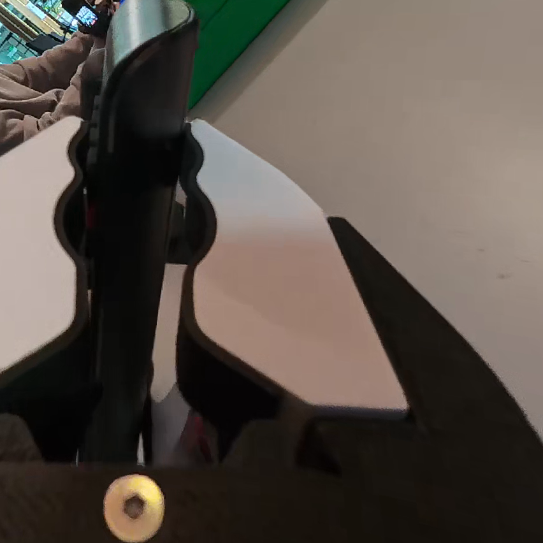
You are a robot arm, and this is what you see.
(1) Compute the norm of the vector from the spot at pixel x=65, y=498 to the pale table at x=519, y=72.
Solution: I get 24.9 cm.
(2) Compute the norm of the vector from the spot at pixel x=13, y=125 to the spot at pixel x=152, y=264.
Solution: I get 105.6 cm.
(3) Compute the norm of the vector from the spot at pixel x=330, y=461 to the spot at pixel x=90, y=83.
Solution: I get 20.2 cm.
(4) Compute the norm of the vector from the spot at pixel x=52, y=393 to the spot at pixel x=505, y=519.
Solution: I get 5.4 cm.
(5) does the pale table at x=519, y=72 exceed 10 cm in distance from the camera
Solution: Yes.
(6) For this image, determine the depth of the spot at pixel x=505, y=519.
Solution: Depth: 7.0 cm.
